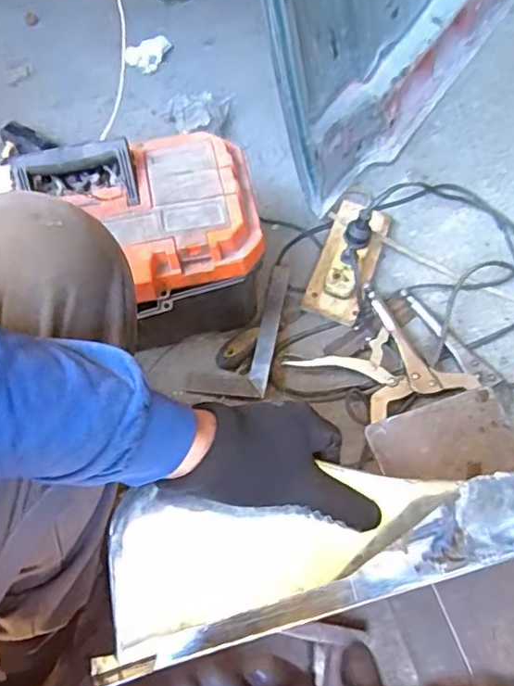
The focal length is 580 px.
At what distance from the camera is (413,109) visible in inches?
39.93

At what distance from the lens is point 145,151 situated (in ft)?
2.437

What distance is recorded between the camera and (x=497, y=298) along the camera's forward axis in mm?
845

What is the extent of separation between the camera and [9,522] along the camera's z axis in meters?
0.389

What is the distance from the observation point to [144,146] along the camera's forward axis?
2.450 feet

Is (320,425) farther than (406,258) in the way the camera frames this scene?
No

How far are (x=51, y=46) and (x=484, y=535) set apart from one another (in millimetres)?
1172

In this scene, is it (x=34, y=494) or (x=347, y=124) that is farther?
(x=347, y=124)

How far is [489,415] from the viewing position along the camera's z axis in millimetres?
501

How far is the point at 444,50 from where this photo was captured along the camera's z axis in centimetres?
105.7

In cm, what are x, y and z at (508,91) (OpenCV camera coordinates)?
(43.5, -42.7, 103.1)

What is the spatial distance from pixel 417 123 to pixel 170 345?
22.23 inches

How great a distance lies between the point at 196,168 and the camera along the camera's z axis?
71.8 centimetres

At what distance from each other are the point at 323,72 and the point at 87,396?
24.84 inches

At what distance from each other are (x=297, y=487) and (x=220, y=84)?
91.9cm

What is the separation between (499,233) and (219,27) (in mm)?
660

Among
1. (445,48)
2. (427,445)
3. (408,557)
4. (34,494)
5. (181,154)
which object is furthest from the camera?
(445,48)

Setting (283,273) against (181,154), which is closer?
(181,154)

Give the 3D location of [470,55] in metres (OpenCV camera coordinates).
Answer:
(0.379, -0.500, 1.066)

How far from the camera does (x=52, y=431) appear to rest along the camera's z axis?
32.1 centimetres

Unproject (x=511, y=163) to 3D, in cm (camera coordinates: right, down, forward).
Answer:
(41.8, -28.9, 96.9)

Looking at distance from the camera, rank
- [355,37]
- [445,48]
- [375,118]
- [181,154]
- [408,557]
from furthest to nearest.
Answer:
1. [445,48]
2. [375,118]
3. [355,37]
4. [181,154]
5. [408,557]

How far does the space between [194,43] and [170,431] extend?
1.003m
